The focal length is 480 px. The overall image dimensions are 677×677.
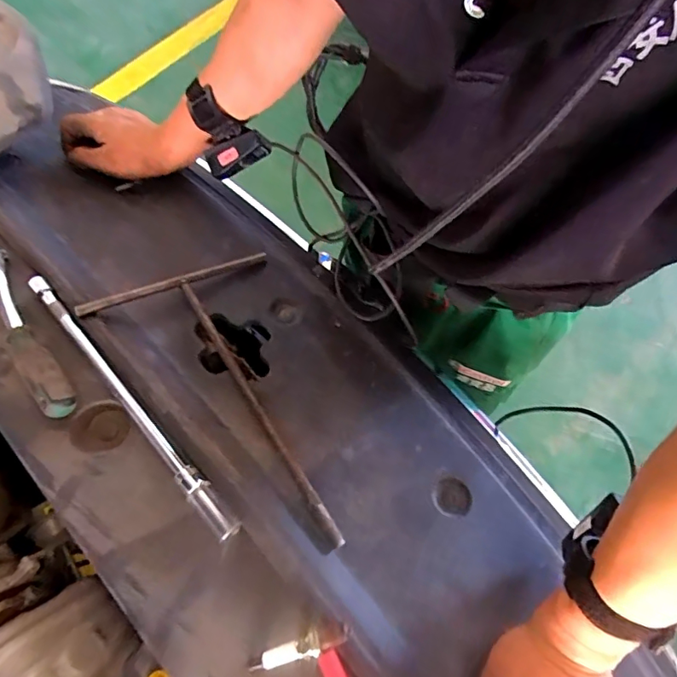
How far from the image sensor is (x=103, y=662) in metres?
0.479

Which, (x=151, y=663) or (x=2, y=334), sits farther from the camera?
(x=2, y=334)

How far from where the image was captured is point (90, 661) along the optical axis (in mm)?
475

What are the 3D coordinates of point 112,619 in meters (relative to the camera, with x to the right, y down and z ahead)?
(-0.240, 0.298, 0.513)

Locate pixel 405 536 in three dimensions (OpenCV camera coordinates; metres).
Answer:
(0.058, 0.171, 0.417)

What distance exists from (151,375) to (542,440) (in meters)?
1.103

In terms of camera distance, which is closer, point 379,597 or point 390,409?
point 379,597

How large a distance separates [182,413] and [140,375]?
0.170 feet

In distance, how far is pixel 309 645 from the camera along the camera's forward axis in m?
0.334

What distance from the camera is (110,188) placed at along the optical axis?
0.556 meters

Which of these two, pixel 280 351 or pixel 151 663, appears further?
pixel 280 351

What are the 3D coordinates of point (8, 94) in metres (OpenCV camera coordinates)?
(-0.355, -0.263, 0.522)

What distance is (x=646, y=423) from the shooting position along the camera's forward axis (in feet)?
4.537

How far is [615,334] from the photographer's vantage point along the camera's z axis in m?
1.409

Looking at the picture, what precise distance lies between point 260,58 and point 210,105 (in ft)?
0.259

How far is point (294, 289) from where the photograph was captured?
532 mm

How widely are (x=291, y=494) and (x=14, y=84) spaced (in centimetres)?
52.8

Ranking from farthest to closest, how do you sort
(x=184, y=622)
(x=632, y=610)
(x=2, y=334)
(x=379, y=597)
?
1. (x=2, y=334)
2. (x=379, y=597)
3. (x=184, y=622)
4. (x=632, y=610)

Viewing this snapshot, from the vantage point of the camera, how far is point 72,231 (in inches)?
20.40

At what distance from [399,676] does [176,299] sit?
15.33 inches

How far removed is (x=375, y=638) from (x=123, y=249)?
0.446 metres

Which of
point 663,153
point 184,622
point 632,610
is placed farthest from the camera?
point 184,622

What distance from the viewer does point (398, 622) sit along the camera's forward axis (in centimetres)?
37.6
